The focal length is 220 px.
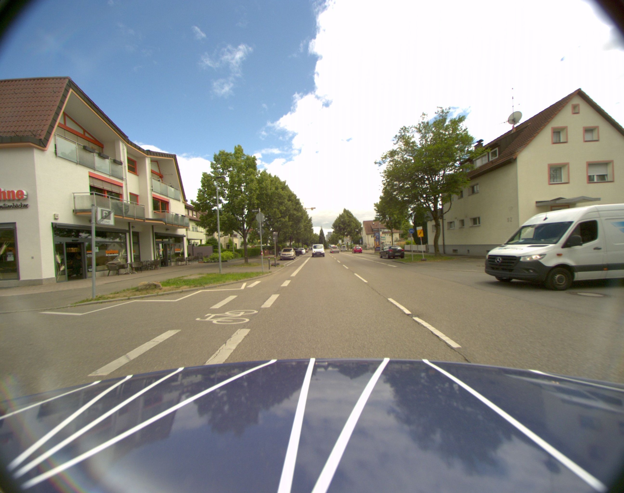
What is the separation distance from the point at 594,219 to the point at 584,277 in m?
1.79

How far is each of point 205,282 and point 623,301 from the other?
14.0 meters

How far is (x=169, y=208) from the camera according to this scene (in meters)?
21.1

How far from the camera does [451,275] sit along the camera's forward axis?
11173 mm

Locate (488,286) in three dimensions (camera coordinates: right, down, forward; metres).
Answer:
(6.44, 1.36, 8.06)

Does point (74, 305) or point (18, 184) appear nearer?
point (74, 305)

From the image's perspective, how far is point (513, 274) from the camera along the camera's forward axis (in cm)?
711

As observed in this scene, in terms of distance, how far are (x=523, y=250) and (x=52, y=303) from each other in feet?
52.6

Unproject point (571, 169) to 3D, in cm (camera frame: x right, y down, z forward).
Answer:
(1748, -537, 1481)

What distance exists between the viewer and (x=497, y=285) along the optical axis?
8.20 metres

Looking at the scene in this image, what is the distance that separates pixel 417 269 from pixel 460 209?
1194 centimetres

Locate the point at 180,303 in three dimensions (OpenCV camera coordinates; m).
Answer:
(-4.33, 1.78, 7.14)

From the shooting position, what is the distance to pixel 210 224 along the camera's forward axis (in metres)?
17.8

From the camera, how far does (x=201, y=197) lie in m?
19.3

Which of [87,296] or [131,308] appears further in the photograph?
[87,296]

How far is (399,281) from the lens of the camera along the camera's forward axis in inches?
380

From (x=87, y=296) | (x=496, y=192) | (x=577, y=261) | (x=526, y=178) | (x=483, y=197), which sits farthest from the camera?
(x=483, y=197)

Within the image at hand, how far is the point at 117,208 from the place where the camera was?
44.7 feet

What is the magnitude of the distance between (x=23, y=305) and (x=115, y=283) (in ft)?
12.4

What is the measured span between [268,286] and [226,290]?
5.77ft

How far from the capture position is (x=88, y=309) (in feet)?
22.4

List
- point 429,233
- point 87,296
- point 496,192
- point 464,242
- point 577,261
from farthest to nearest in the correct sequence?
point 429,233 > point 464,242 > point 496,192 > point 87,296 > point 577,261

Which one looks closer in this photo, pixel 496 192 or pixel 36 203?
pixel 36 203
